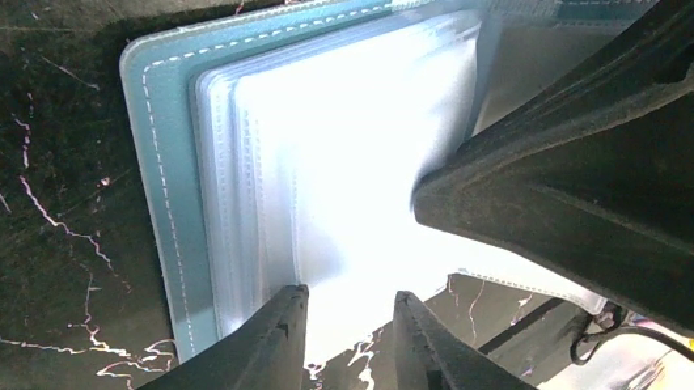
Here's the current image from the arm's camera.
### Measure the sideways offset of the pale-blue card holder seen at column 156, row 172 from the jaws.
Best guess: 37 millimeters left.

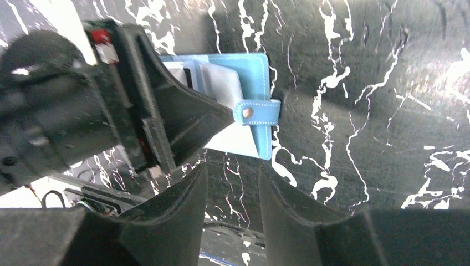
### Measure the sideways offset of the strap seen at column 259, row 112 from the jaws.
Best guess: 24 millimeters right.

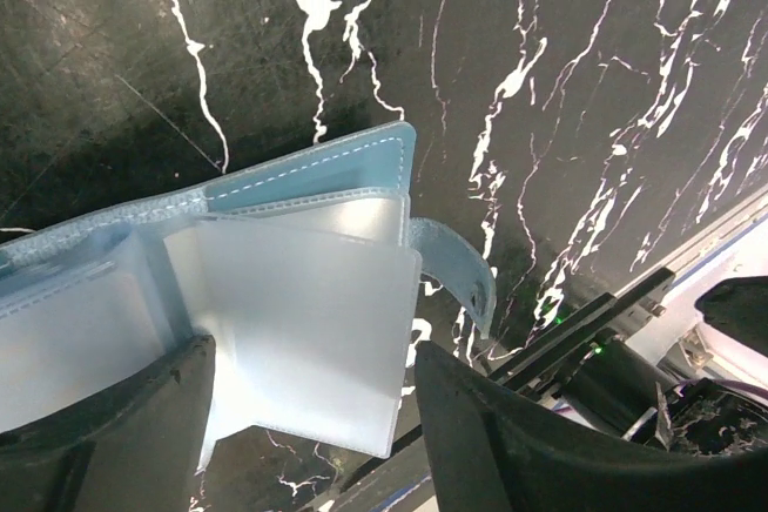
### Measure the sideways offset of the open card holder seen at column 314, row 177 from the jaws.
Best guess: 1 millimeter right.

